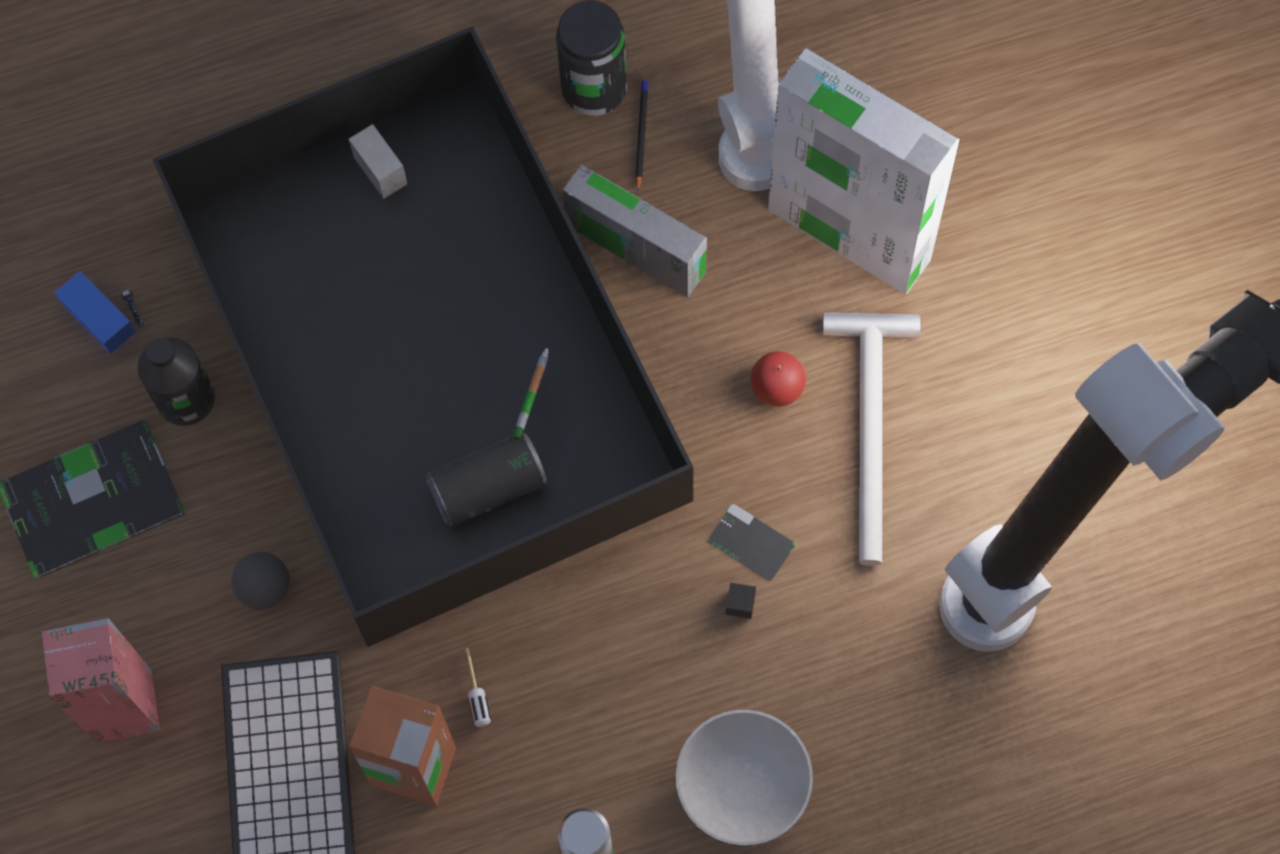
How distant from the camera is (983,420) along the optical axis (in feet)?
9.127

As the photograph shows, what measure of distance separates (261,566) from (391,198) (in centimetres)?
49.1

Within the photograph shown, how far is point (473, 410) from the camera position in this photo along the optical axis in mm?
2793

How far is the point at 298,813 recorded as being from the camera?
2.623 m

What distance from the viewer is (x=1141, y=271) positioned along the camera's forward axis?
2.842m

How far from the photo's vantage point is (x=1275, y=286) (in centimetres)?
283.2

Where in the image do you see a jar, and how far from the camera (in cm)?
(591, 58), 279.1 cm

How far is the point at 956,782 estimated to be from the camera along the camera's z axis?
264.0 centimetres

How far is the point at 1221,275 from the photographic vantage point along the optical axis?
111.75 inches

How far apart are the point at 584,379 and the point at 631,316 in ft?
0.315

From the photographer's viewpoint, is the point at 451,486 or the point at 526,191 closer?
the point at 451,486

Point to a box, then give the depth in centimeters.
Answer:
(100, 680), 247.2 centimeters

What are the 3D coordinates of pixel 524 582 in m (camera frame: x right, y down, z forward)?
(-0.129, 0.174, 2.725)

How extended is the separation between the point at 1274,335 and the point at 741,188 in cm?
74.0

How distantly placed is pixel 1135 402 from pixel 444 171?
0.988 m

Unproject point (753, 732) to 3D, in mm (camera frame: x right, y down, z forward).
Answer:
(123, 332, 2643)

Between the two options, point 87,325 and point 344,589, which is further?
point 87,325

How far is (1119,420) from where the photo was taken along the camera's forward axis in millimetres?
2259
